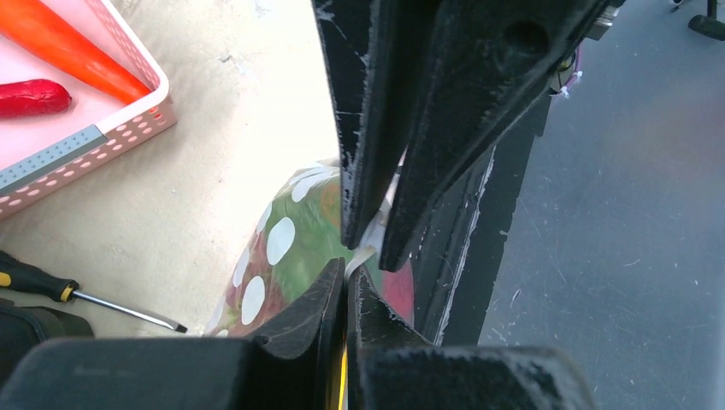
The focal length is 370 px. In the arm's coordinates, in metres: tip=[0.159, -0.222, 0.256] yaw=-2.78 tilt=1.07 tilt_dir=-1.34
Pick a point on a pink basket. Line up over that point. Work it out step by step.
Pink basket: pixel (56, 147)
Going straight down, the gripper lands at: (349, 267)
Error right in the image ≈ -0.191 m
Error up in the image ≈ 0.091 m
Image right, in the arm's axes = (cos(yaw), sin(yaw)) = (cos(-2.78), sin(-2.78)) = (-0.935, -0.354)
Image up, in the arm's axes = (-sin(yaw), cos(yaw)) = (0.354, -0.935)
Move = error right * image right + error up * image up = -0.191 * (-0.935, -0.354) + 0.091 * (0.354, -0.935) = (0.211, -0.017) m
Goal = tip + move = (0.159, -0.222) + (0.211, -0.017) = (0.370, -0.239) m
Distance to move = sqrt(0.211^2 + (-0.017)^2) = 0.212 m
Lined up before the move (within 0.02 m)? 0.212 >= 0.02, so no
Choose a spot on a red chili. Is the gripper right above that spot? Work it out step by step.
Red chili: pixel (36, 97)
Going straight down, the gripper lands at: (349, 267)
Error right in the image ≈ -0.240 m
Error up in the image ≈ 0.152 m
Image right, in the arm's axes = (cos(yaw), sin(yaw)) = (cos(-2.78), sin(-2.78)) = (-0.935, -0.354)
Image up, in the arm's axes = (-sin(yaw), cos(yaw)) = (0.354, -0.935)
Move = error right * image right + error up * image up = -0.240 * (-0.935, -0.354) + 0.152 * (0.354, -0.935) = (0.278, -0.057) m
Goal = tip + move = (0.159, -0.222) + (0.278, -0.057) = (0.437, -0.279) m
Distance to move = sqrt(0.278^2 + (-0.057)^2) = 0.284 m
Lined up (within 0.02 m)? 0.284 >= 0.02, so no
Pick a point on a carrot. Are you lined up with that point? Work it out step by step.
Carrot: pixel (33, 27)
Going straight down, the gripper lands at: (349, 267)
Error right in the image ≈ -0.245 m
Error up in the image ≈ 0.211 m
Image right, in the arm's axes = (cos(yaw), sin(yaw)) = (cos(-2.78), sin(-2.78)) = (-0.935, -0.354)
Image up, in the arm's axes = (-sin(yaw), cos(yaw)) = (0.354, -0.935)
Move = error right * image right + error up * image up = -0.245 * (-0.935, -0.354) + 0.211 * (0.354, -0.935) = (0.304, -0.111) m
Goal = tip + move = (0.159, -0.222) + (0.304, -0.111) = (0.463, -0.333) m
Distance to move = sqrt(0.304^2 + (-0.111)^2) = 0.324 m
Lined up (within 0.02 m)? 0.324 >= 0.02, so no
